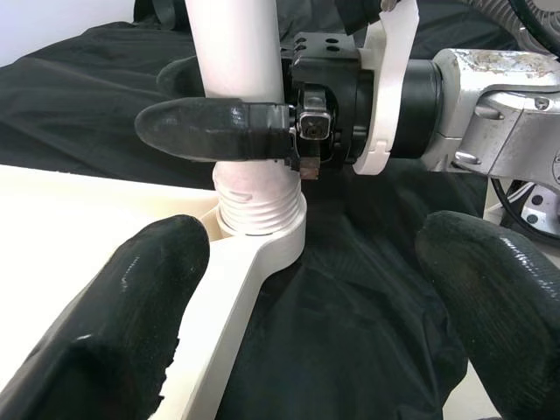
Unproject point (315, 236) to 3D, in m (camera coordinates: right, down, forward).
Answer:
(0.021, 0.018, 0.241)

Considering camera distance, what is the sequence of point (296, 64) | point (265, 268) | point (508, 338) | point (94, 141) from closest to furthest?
point (508, 338) → point (296, 64) → point (265, 268) → point (94, 141)

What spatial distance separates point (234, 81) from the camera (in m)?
0.15

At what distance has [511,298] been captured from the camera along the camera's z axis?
2.54 inches

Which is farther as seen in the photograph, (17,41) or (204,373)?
(17,41)

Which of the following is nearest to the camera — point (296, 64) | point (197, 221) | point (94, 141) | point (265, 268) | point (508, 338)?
point (508, 338)

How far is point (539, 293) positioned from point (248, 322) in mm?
155

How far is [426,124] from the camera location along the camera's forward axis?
15.1 cm

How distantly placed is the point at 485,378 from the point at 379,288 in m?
0.14

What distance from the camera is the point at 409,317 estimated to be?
19.2 cm

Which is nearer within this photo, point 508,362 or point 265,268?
point 508,362

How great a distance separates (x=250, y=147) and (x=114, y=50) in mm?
485

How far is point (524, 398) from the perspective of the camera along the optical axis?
6.1 cm

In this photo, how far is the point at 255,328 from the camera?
0.19 meters

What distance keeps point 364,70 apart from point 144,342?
5.03 inches

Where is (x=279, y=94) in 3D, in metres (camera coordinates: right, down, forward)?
(-0.002, -0.051, 0.158)

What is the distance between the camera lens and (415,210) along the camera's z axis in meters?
0.25

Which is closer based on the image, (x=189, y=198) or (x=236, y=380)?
(x=236, y=380)

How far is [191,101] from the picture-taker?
0.436 feet

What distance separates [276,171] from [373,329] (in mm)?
97

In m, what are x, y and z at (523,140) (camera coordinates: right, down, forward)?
(0.098, -0.028, 0.146)

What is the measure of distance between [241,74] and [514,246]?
0.12 m

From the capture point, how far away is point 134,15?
555 mm
